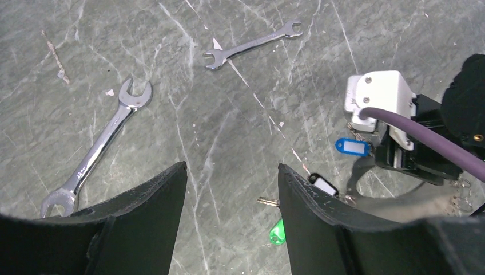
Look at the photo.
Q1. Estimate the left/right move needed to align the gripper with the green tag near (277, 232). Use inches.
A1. 2.1 inches right

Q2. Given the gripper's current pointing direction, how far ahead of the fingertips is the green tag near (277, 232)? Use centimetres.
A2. 3.1 centimetres

